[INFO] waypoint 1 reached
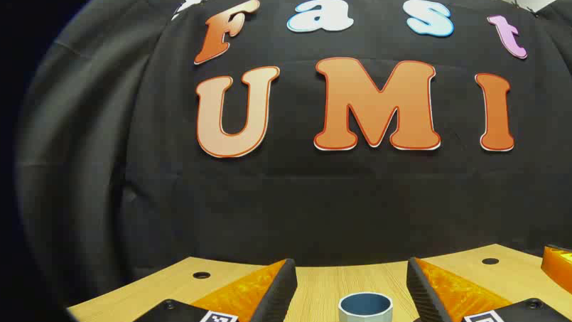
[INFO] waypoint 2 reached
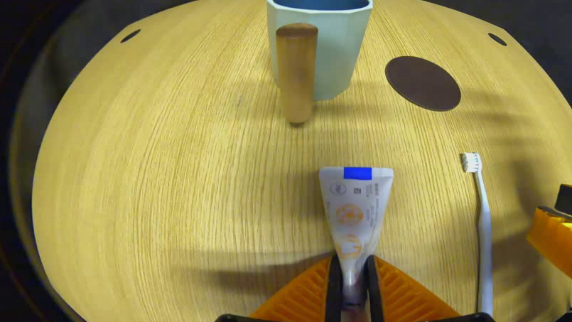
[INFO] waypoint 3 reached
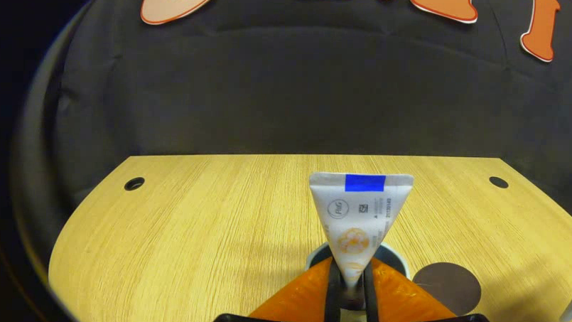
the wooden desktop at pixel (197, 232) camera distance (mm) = 326
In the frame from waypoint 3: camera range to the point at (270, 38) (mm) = 392
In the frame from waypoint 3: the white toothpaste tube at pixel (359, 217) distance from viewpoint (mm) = 99
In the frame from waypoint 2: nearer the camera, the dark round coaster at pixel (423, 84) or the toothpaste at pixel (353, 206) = toothpaste
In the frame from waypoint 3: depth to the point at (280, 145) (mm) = 526
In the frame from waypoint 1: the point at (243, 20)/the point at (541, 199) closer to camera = point at (541, 199)
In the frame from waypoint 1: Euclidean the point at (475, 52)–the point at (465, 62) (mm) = 97
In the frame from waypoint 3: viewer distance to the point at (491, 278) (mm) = 165
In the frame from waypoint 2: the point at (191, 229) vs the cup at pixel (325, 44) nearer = cup at pixel (325, 44)
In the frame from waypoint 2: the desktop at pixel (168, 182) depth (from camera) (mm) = 191
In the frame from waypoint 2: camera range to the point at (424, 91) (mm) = 200
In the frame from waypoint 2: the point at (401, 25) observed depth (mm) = 265
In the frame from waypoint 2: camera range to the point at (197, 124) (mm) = 213
